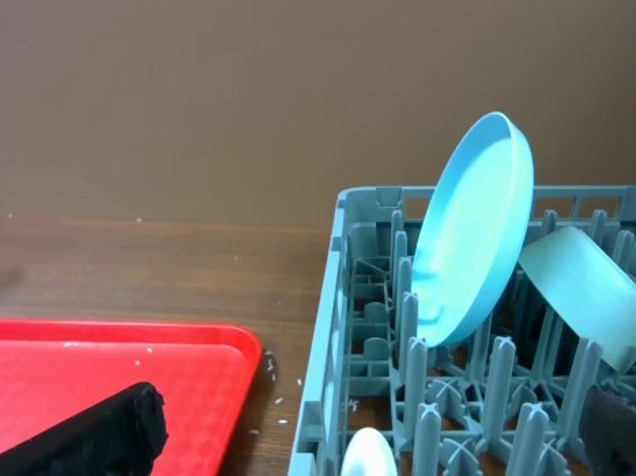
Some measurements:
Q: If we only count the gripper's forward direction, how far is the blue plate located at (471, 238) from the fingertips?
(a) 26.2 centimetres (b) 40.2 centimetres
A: (a)
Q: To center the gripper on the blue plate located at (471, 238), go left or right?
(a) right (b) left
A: (a)
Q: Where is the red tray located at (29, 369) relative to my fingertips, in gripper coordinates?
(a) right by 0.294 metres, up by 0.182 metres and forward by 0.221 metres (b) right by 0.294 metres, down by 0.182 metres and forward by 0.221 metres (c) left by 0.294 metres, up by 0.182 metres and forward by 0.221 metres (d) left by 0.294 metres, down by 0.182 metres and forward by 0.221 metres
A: (d)
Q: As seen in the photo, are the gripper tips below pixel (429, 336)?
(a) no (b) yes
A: (b)
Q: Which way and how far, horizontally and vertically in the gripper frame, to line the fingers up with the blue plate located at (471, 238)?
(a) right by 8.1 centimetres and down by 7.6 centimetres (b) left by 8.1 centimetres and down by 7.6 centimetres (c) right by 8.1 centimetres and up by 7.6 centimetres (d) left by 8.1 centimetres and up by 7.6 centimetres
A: (a)
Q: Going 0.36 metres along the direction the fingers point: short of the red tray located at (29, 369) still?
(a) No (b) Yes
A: (a)
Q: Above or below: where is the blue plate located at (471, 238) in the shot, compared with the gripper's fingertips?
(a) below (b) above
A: (b)
